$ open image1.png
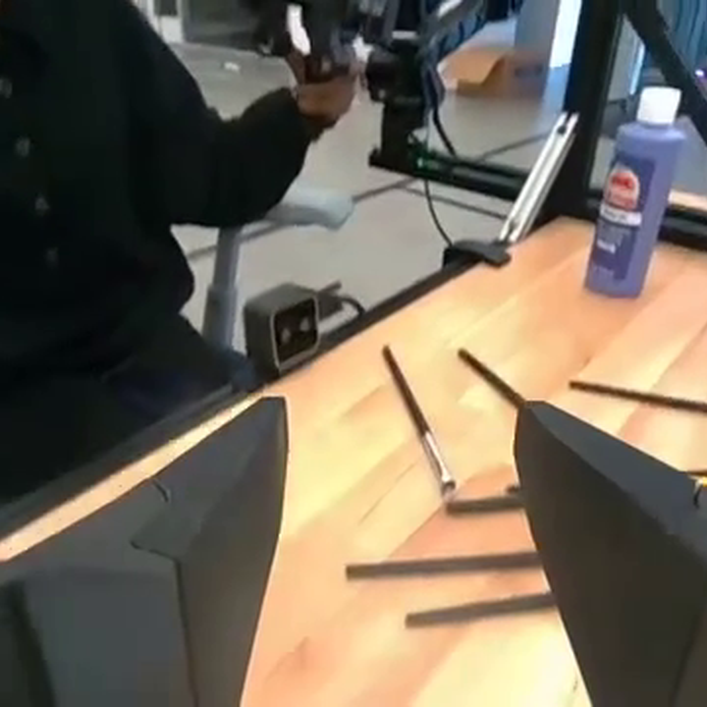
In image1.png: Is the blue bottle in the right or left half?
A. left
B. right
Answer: B
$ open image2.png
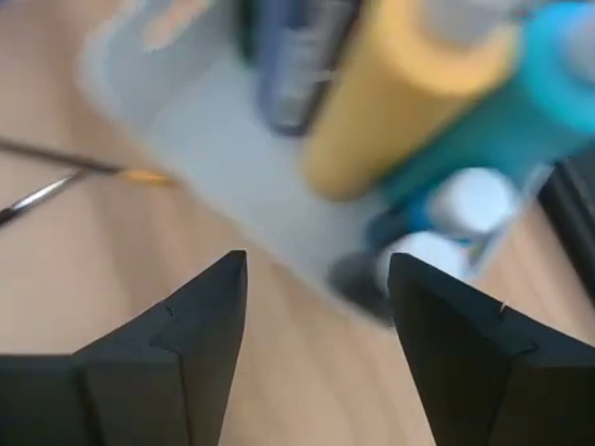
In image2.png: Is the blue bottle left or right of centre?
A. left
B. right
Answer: B
